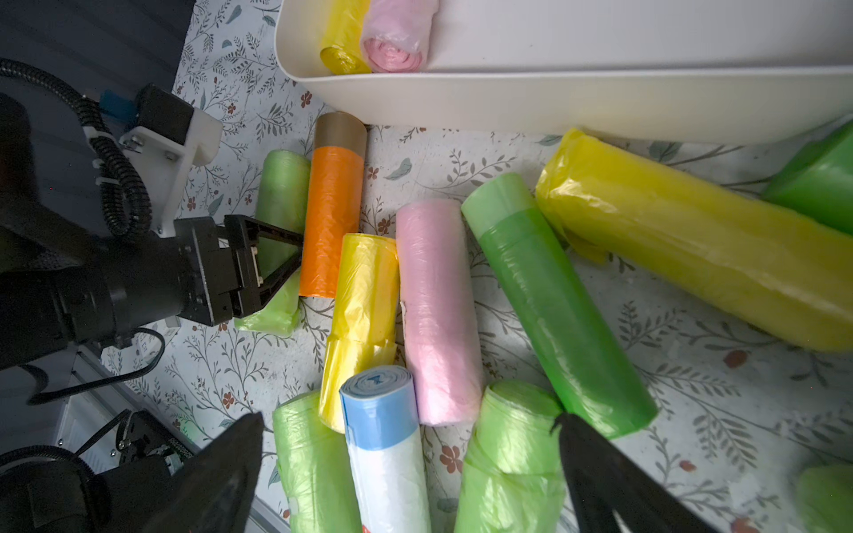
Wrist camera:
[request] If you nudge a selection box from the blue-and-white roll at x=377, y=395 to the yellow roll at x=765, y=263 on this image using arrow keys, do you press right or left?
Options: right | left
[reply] right
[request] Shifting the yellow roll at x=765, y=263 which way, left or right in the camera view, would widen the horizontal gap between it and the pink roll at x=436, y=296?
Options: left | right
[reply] right
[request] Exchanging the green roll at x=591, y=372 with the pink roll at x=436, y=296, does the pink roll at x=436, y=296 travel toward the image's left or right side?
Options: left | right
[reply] right
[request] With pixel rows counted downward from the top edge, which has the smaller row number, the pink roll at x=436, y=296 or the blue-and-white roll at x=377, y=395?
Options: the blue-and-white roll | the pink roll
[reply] the pink roll
